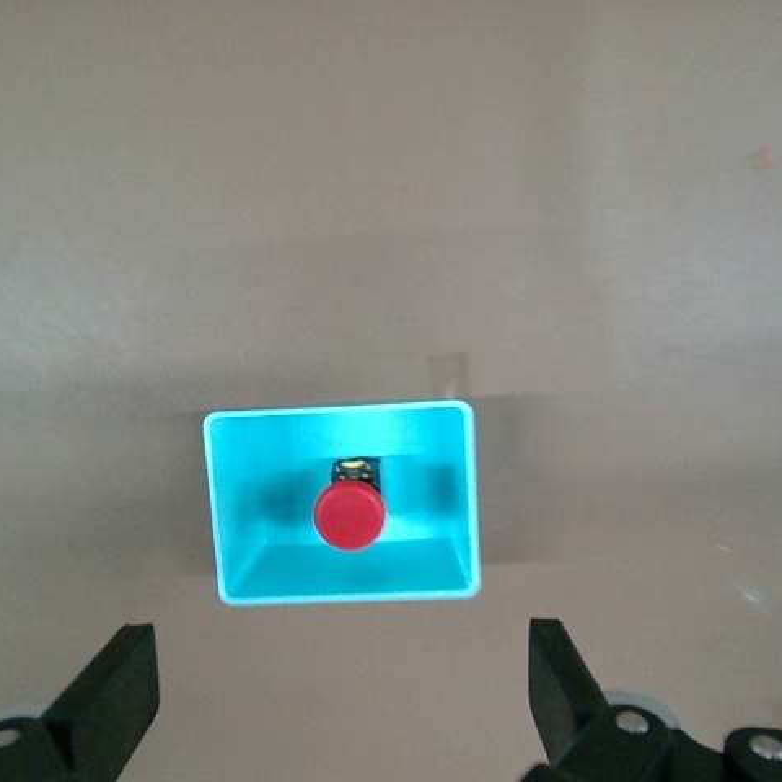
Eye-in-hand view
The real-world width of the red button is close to 3.7 cm.
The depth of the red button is 33.3 cm.
